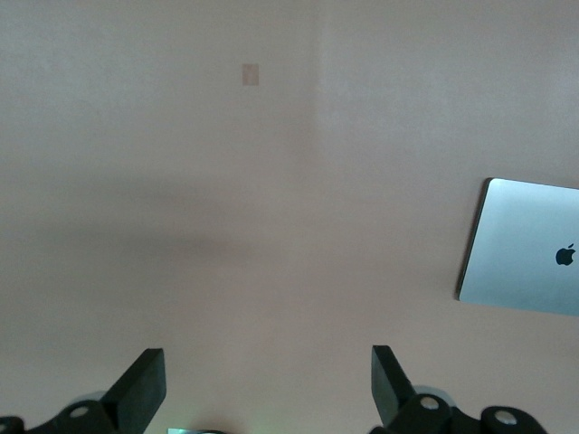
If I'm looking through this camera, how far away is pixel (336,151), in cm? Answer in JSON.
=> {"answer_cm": 53.1}
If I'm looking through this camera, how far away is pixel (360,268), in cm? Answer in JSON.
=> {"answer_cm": 57.7}
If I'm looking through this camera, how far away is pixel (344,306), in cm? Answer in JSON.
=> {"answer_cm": 59.4}
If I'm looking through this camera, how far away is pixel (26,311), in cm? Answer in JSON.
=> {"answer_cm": 59.8}
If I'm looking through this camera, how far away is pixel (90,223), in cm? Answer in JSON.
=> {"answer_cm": 55.9}
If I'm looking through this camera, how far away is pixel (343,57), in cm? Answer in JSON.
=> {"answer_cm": 49.9}
